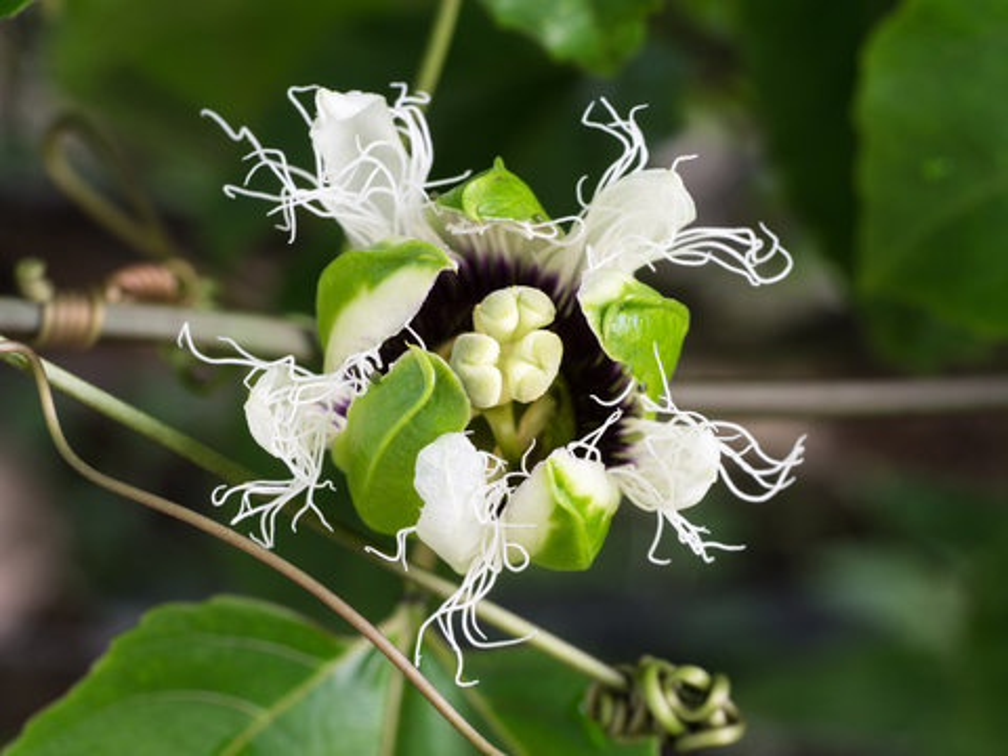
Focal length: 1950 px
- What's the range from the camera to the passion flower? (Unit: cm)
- Around 17.4 centimetres
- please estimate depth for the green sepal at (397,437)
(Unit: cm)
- Around 16.4 centimetres
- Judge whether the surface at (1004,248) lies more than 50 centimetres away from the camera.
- No
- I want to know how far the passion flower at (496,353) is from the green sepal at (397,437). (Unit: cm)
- Around 1.5 centimetres
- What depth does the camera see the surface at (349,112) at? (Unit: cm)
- Around 17.4 centimetres
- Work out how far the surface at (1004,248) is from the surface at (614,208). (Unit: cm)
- Around 8.1 centimetres
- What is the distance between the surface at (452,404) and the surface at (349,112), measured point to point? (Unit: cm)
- Around 2.9 centimetres
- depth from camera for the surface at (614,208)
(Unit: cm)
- Around 17.7 centimetres
